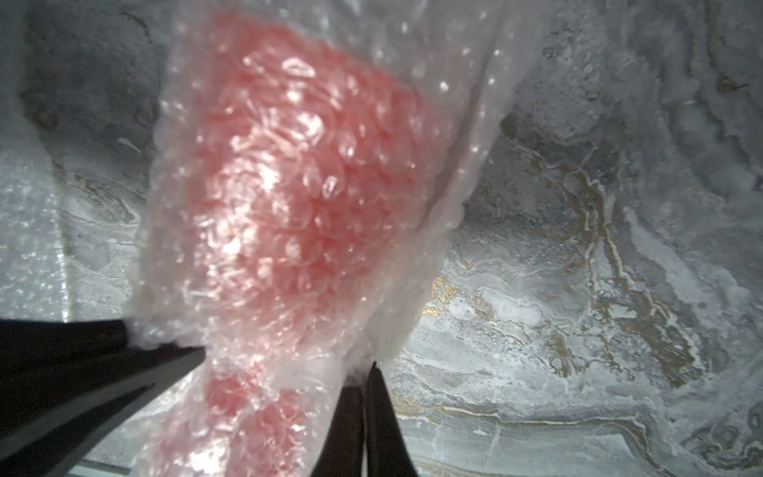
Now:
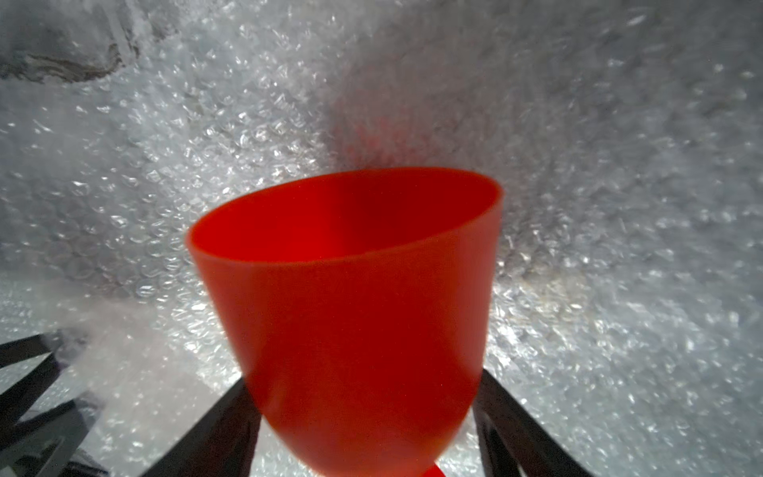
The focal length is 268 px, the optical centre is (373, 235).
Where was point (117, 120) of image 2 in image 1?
out of view
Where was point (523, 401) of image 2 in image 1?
[540, 321]
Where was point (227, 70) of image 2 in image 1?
out of view
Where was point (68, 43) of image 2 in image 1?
out of view
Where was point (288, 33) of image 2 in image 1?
out of view
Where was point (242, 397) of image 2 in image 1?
on the gripper
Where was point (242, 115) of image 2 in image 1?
out of view
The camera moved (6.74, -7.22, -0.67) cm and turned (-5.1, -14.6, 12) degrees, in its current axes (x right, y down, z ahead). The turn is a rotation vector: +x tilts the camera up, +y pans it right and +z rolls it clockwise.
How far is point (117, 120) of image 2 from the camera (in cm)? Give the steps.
Match in image 1: out of view, so can't triangulate
Estimated depth ≈ 14.6 cm
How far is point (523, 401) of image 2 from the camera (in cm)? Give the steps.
Match in image 1: (540, 321)
Lens distortion: small, but non-square pixels can throw off triangulation
Estimated depth ≈ 14.1 cm
